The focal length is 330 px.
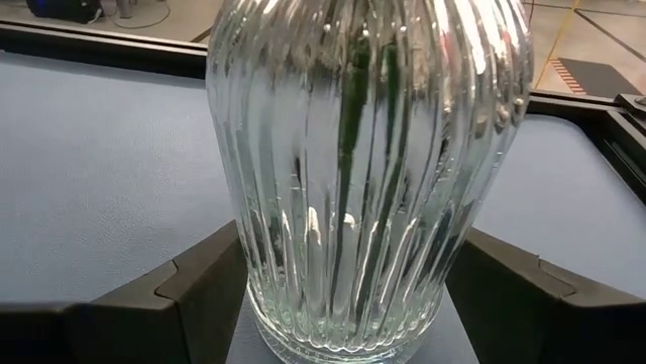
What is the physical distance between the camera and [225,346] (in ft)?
0.27

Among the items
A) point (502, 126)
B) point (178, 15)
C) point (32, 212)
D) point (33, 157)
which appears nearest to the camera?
point (502, 126)

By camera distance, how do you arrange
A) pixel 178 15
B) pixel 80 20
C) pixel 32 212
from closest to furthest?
pixel 32 212 → pixel 80 20 → pixel 178 15

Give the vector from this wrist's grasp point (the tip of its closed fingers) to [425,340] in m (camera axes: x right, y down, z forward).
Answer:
(0.025, 0.036, 0.002)

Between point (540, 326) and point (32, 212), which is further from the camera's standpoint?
point (32, 212)

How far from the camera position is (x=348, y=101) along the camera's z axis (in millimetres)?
56

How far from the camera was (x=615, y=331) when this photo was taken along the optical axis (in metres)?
0.05

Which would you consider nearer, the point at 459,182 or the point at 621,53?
the point at 459,182

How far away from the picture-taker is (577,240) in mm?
149

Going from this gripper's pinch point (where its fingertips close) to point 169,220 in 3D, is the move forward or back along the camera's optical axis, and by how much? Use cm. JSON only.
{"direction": "forward", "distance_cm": 3.4}

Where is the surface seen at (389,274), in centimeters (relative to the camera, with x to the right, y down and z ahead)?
(1.6, 2.2, 7.5)

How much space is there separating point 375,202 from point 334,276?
0.02m

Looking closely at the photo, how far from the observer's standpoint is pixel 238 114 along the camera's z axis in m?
0.06

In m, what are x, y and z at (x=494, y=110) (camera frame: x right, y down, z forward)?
(0.032, -0.013, 0.061)

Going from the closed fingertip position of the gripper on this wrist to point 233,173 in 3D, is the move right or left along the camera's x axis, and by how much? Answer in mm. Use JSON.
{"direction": "left", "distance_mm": 30}

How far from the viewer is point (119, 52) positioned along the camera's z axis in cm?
23.0

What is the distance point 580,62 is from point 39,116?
340.4cm

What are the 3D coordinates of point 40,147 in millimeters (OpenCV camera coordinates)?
(-152, -17, 175)

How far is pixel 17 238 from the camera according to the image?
0.432 ft

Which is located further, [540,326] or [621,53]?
[621,53]

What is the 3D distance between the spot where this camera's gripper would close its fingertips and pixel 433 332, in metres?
0.04

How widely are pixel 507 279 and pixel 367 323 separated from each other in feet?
0.11

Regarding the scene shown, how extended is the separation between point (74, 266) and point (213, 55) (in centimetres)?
10.9

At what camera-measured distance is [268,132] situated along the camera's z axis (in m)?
0.06

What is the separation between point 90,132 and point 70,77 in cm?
8.0

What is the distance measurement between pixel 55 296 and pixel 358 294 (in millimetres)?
110

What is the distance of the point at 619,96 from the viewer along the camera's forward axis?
0.709ft
